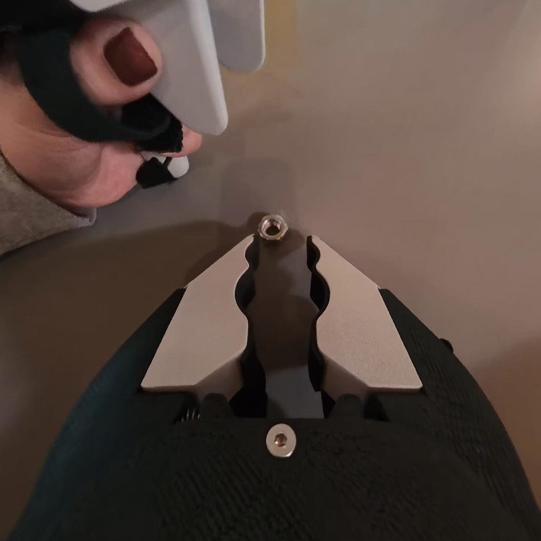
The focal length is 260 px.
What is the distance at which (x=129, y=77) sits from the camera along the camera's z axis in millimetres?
75

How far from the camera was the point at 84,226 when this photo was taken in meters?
0.17

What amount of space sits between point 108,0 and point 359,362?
0.10 meters

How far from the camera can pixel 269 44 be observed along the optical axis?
210mm

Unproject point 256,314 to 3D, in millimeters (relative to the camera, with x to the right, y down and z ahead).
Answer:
(-7, 25, 149)

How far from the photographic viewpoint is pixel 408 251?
0.15 metres

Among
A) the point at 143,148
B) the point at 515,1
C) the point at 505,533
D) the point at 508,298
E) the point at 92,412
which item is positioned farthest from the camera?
the point at 515,1

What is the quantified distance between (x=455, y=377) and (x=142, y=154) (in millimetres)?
179

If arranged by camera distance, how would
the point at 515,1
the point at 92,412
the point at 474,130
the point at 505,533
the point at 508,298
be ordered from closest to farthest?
the point at 505,533
the point at 92,412
the point at 508,298
the point at 474,130
the point at 515,1

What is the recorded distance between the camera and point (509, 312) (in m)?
0.14

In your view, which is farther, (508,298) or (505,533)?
(508,298)

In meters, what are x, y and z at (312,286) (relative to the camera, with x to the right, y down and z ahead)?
(0.018, 0.006, 0.109)

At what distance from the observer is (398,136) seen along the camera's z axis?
0.578 ft

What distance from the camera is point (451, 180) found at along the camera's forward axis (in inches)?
6.44

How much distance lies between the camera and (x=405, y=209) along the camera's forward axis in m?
0.16

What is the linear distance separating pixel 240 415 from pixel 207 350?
7.9cm

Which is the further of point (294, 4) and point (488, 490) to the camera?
point (294, 4)

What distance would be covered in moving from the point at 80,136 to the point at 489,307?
0.674 ft

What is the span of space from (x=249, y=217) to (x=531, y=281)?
171 millimetres

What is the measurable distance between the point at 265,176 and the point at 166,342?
0.13 meters

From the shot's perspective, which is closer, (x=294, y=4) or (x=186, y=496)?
(x=186, y=496)

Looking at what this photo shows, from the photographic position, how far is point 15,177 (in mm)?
125

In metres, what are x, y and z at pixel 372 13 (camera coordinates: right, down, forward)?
(0.090, -0.226, 0.213)
